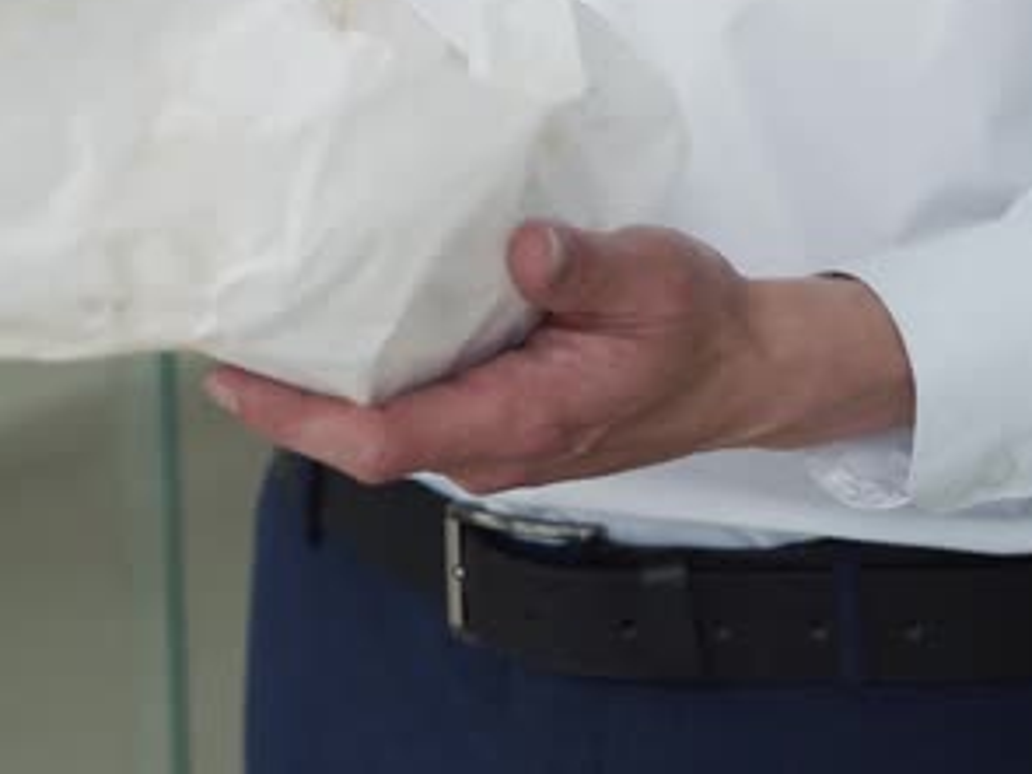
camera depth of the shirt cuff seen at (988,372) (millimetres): 1007
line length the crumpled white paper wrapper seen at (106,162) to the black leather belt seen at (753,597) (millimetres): 322
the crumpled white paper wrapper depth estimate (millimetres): 876
